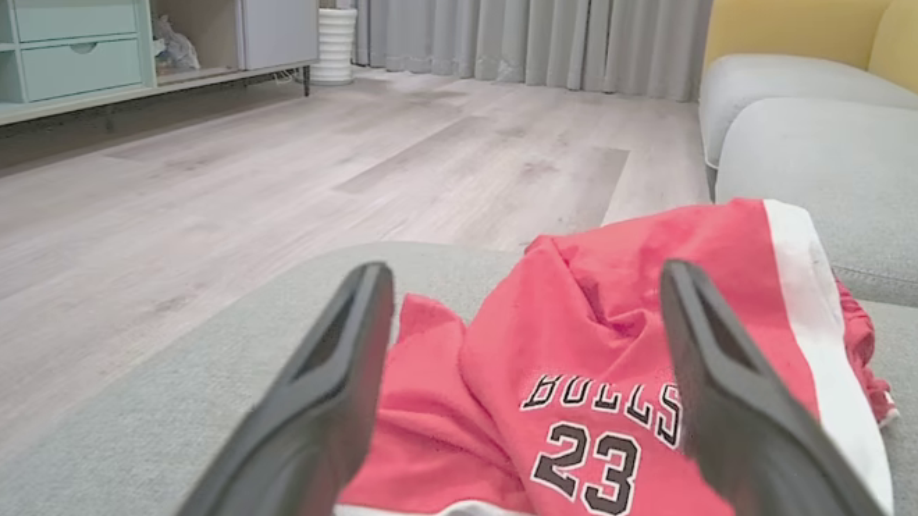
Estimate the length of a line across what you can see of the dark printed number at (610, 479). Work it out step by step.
True span ≈ 2.8 cm
Opposite edges: (602, 514), (622, 435)
Span in the image = √((622 − 602)² + (514 − 435)²) = 81 px
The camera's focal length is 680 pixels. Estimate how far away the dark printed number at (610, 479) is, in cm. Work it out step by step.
Depth = focal length × true span ÷ span in the image = 680 × 2.8 ÷ 81 = 23.5 cm
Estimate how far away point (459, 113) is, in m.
2.93
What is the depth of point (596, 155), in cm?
237.9
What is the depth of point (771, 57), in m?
2.48
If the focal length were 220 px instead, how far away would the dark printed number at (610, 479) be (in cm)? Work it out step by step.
Depth = focal length × true span ÷ span in the image = 220 × 2.8 ÷ 81 = 7.6 cm
